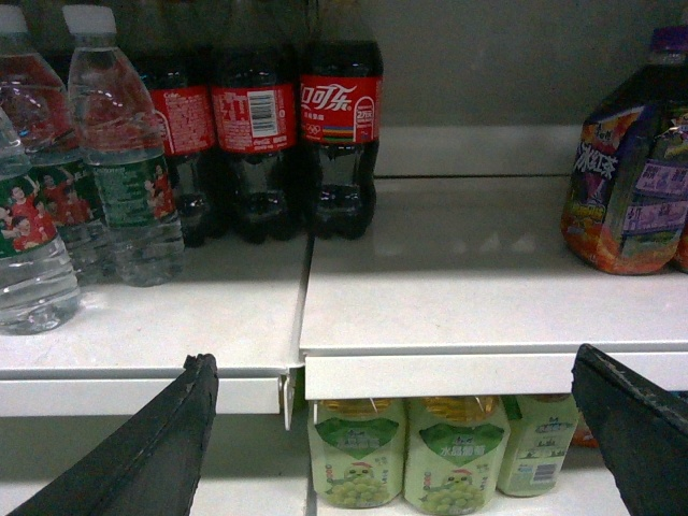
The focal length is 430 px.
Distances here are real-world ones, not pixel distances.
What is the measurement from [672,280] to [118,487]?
450mm

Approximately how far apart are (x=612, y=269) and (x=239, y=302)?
1.090ft

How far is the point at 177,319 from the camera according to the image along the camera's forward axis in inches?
13.60

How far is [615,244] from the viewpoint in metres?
0.374

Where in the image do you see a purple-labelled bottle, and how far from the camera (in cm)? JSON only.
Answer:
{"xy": [634, 173], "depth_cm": 34.8}

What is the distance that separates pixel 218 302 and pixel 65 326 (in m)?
0.117

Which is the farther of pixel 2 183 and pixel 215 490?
pixel 215 490

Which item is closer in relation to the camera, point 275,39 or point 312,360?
point 312,360

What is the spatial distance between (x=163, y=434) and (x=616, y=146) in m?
0.398

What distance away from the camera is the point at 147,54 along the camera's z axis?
14.56 inches

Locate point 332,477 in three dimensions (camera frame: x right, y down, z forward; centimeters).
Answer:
(-2.0, 21.7, 43.9)

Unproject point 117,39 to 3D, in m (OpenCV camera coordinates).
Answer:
(-0.204, -0.199, 0.371)

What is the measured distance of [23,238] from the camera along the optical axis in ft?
0.989

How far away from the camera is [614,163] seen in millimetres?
357

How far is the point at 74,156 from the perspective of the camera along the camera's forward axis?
345 millimetres

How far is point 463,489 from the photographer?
17.08 inches

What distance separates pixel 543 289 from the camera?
1.214 ft
